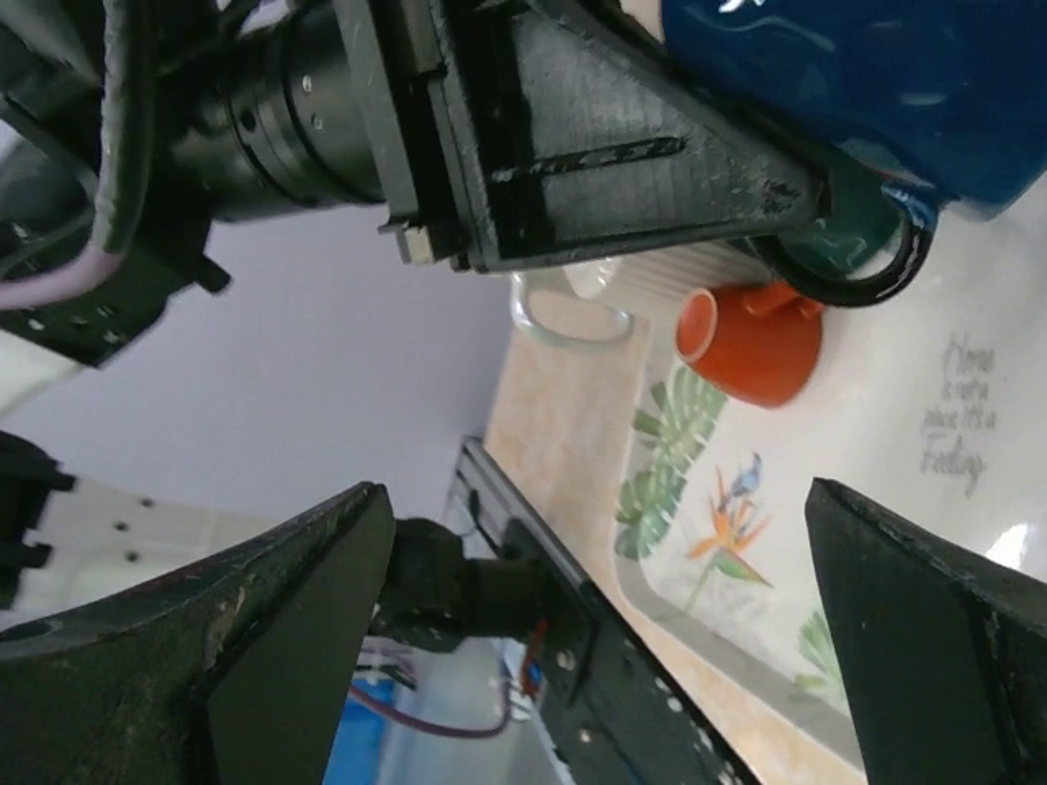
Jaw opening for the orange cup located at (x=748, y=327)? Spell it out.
Three inches.
